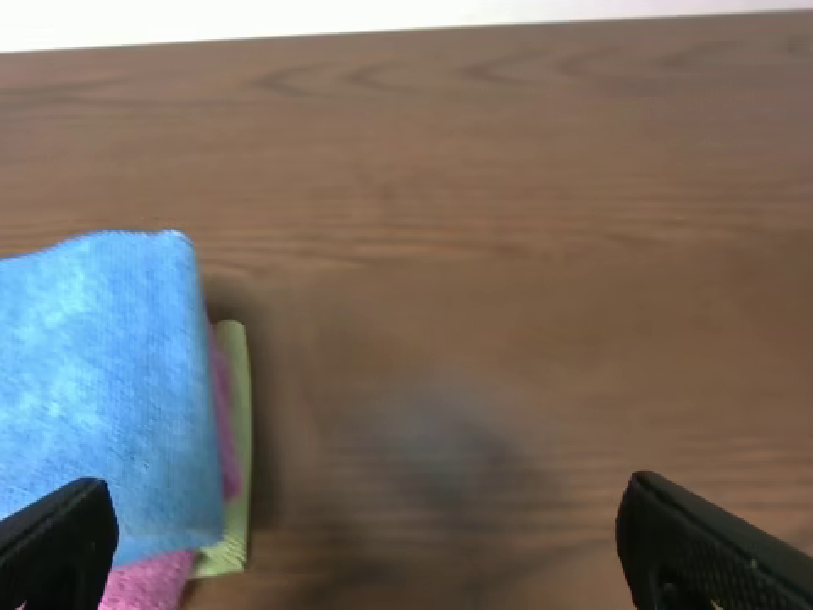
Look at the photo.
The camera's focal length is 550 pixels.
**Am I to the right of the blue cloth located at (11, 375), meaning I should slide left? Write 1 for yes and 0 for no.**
1

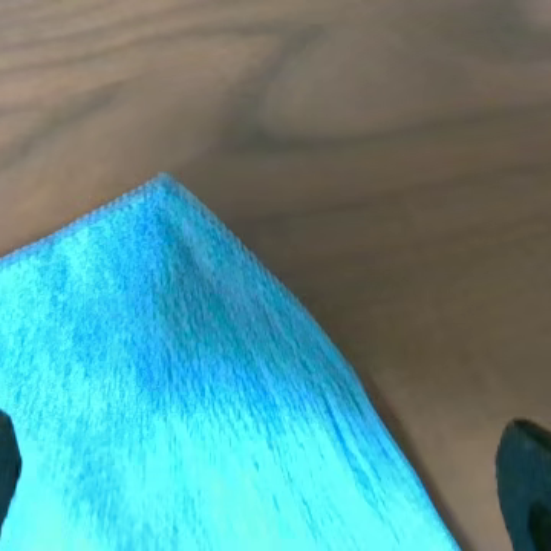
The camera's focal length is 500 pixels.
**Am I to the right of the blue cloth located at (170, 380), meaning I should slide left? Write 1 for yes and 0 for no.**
1

